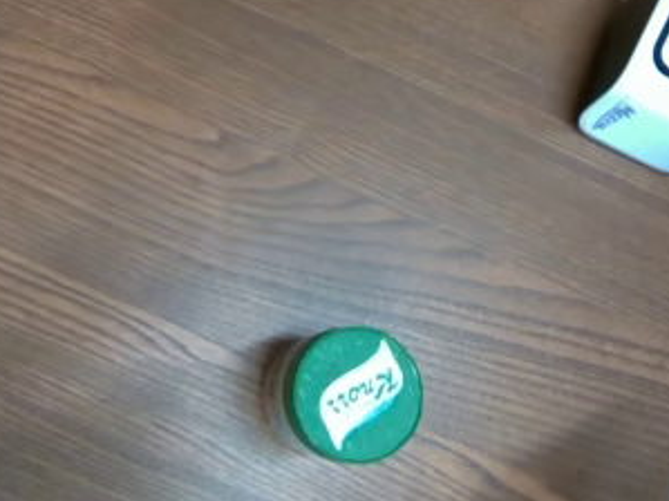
**Question:** Distance, point (609,439) to point (343,171) in millimeters? No need to be exact.
**Answer:** The Euclidean distance from point (609,439) to point (343,171) measures 239 millimeters.

**Question:** Distance, point (535,358) to point (652,32) in millimeters? No need to be exact.
**Answer:** The Euclidean distance from point (535,358) to point (652,32) measures 216 millimeters.

**Question:** Distance, point (567,180) to point (556,352) in millimeters? No need to be exact.
**Answer:** The Euclidean distance from point (567,180) to point (556,352) measures 118 millimeters.

**Question:** Looking at this photo, what's the depth of point (535,358) in millimeters? No need to be exact.
**Answer:** The z-distance from the camera to point (535,358) is 479 millimeters.

**Question:** I want to know how far point (343,171) is from the camera. (Unit: millimeters) No need to be exact.
**Answer:** The depth of point (343,171) is 469 millimeters.

